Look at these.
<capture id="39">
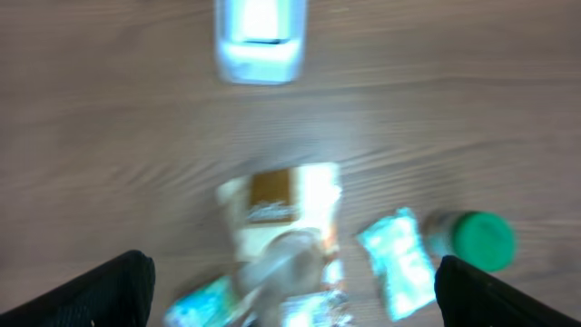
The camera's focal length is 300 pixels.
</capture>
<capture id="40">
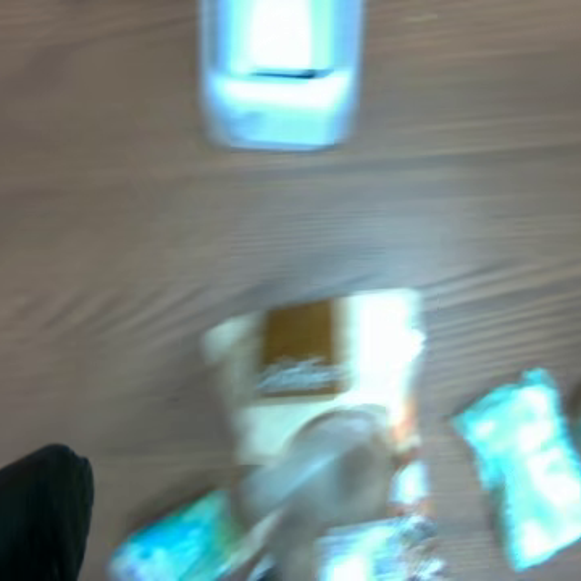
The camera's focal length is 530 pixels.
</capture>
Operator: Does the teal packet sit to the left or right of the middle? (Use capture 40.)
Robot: Right.
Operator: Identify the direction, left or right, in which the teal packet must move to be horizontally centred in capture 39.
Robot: Left.
